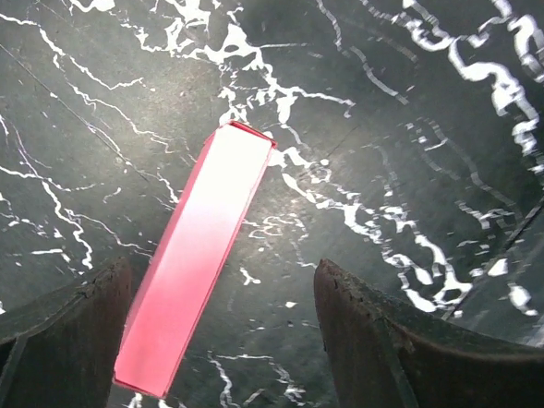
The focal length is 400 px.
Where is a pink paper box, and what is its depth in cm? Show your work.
Pixel: (184, 270)
Endpoints: (132, 388), (247, 126)
Size in pixels = √((247 − 132)² + (388 − 126)²) = 286 px
Actual size ≈ 12.7 cm
Distance from the camera = focal length × actual size / size in pixels = 400 × 12.7 / 286 = 17.8 cm
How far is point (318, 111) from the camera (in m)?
0.263
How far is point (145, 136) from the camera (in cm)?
24.7
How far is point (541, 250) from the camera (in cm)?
29.7
